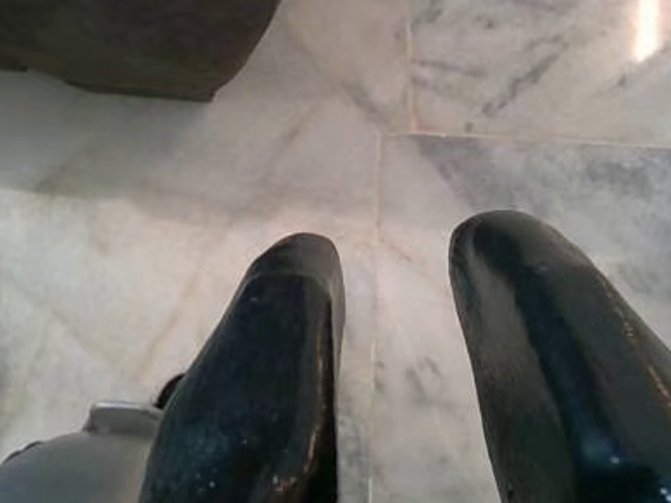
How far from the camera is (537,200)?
67.0 cm

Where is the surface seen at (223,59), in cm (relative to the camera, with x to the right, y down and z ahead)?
(-8.3, -14.2, 49.8)

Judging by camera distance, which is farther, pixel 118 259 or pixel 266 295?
pixel 118 259

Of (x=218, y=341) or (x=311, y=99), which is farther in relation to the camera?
(x=311, y=99)

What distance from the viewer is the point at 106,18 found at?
0.410m

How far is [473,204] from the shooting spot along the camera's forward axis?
667mm

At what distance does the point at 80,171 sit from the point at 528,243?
2.014 feet

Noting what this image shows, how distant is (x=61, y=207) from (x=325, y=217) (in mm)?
248

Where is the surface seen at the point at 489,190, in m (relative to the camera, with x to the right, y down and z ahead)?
(0.144, -0.059, 0.667)

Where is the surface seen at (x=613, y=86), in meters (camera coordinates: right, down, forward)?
(0.269, -0.161, 0.685)

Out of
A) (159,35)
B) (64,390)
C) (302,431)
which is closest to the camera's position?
(302,431)

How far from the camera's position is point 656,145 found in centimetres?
68.6

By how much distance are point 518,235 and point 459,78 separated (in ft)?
2.030

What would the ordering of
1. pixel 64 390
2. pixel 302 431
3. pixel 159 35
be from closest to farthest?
1. pixel 302 431
2. pixel 159 35
3. pixel 64 390

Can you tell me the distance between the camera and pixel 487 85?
675mm

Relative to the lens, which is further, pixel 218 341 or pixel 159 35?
pixel 159 35

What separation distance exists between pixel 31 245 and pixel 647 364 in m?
0.640

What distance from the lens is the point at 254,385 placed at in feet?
0.203

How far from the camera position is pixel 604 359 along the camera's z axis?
6.4 centimetres

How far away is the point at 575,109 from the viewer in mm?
681

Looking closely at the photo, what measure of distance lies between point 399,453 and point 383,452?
0.56 inches

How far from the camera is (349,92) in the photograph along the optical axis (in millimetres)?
660
